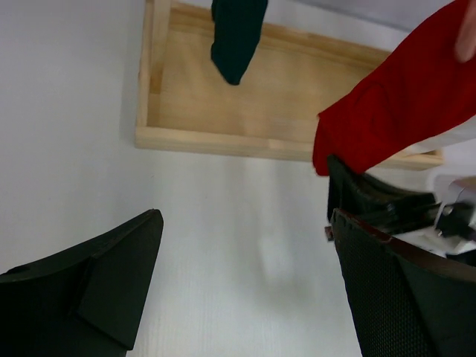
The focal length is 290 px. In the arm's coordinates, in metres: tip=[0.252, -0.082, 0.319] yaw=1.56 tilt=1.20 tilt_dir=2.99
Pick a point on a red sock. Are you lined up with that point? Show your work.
Red sock: at (419, 94)
Where the gripper would land, going straight down: (177, 250)
Offset right in the picture ≈ 0.148 m
Offset up in the picture ≈ 0.106 m
Picture right, in the arm's axes = (cos(yaw), sin(yaw)) = (cos(1.56), sin(1.56)) = (0.011, 1.000)
Picture up, in the arm's axes = (-sin(yaw), cos(yaw)) = (-1.000, 0.011)
Move = offset right × picture right + offset up × picture up = 0.148 × (0.011, 1.000) + 0.106 × (-1.000, 0.011) = (-0.104, 0.149) m
New position = tip + move = (0.252, -0.082) + (-0.104, 0.149) = (0.148, 0.067) m
Distance to move = √((-0.104)² + 0.149²) = 0.182 m
Lined up (within 0.02 m)? 0.182 ≥ 0.02, so no
